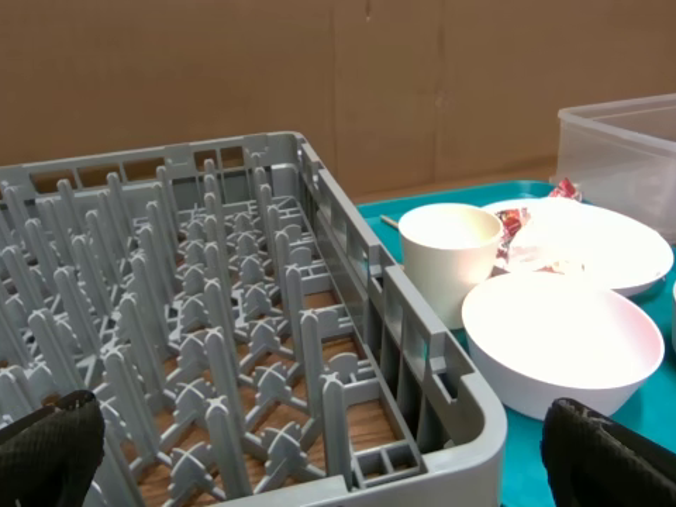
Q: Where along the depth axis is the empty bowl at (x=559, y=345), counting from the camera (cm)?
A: 34
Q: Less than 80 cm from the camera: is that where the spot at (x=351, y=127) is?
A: Yes.
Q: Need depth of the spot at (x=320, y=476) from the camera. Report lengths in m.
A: 0.25
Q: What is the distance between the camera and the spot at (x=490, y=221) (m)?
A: 0.36
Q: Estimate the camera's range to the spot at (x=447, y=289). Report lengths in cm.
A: 34
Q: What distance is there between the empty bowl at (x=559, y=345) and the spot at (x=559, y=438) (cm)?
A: 28
